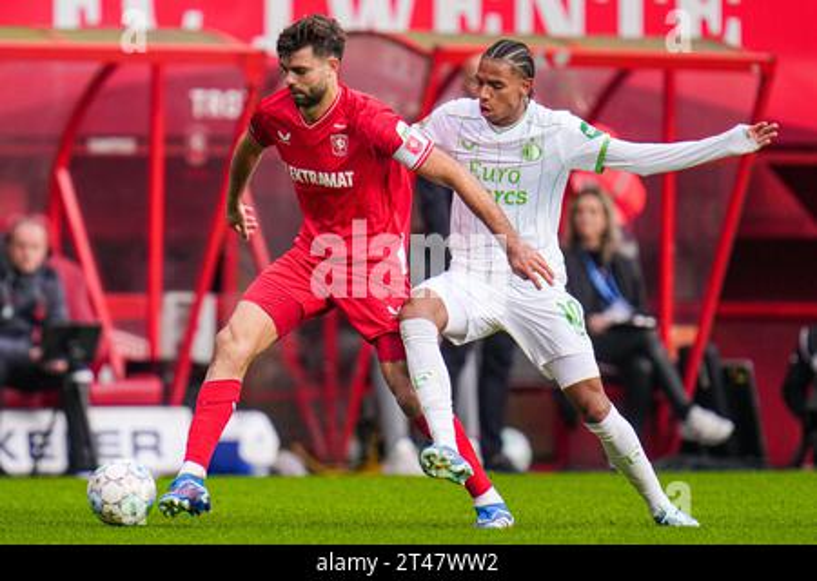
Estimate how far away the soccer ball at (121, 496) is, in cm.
950.8
